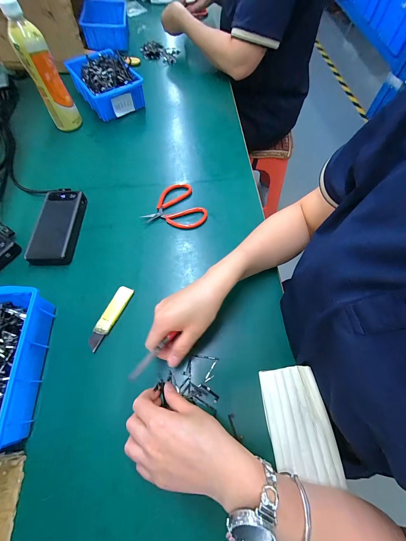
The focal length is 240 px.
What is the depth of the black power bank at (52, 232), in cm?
44.7
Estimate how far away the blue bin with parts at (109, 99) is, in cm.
62.6
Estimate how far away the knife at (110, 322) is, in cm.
37.7
